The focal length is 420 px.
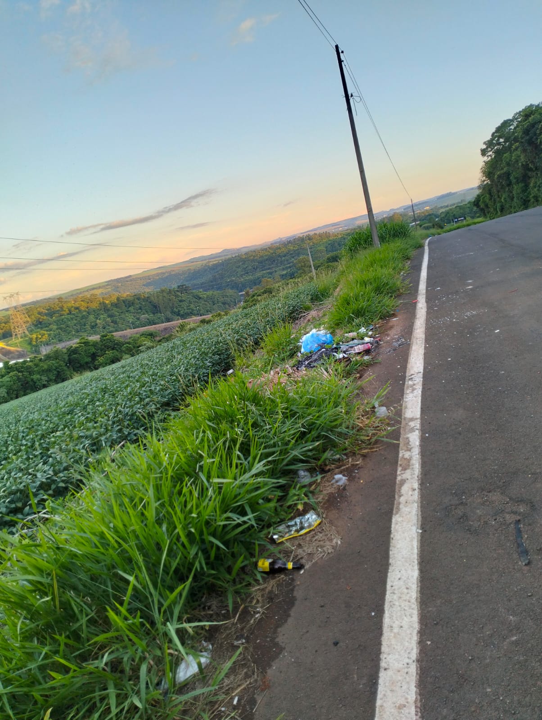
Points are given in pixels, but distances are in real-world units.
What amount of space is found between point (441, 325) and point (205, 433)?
4.22m

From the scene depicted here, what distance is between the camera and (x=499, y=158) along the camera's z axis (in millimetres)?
53812

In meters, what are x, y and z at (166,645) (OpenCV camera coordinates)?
(-0.48, 1.31, 1.92)

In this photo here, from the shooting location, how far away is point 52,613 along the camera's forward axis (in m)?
2.00

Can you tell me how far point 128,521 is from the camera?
228 centimetres

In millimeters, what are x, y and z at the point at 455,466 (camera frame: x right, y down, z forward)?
(1223, 707, 2783)

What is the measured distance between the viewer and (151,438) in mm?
3410

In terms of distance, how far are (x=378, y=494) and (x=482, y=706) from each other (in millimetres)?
1383

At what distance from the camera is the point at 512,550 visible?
202 centimetres

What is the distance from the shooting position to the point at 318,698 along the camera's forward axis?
1.65 meters

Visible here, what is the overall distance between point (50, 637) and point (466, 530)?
2.13 metres

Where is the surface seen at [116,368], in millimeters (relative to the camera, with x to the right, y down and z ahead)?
(-8210, 466, 22266)

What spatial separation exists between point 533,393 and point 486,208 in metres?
71.7

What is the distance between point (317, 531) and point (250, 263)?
7928cm

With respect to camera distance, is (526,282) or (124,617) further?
(526,282)

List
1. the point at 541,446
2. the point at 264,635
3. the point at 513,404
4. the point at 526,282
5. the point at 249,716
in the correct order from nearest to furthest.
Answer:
the point at 249,716 < the point at 264,635 < the point at 541,446 < the point at 513,404 < the point at 526,282

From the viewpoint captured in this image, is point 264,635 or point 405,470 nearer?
point 264,635

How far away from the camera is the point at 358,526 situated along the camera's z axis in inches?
101

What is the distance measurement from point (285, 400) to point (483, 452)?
159cm

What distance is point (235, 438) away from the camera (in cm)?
318

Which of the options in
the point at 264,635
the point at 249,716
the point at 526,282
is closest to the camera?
the point at 249,716

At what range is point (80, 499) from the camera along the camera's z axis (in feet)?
9.60

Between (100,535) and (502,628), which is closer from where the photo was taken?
(502,628)
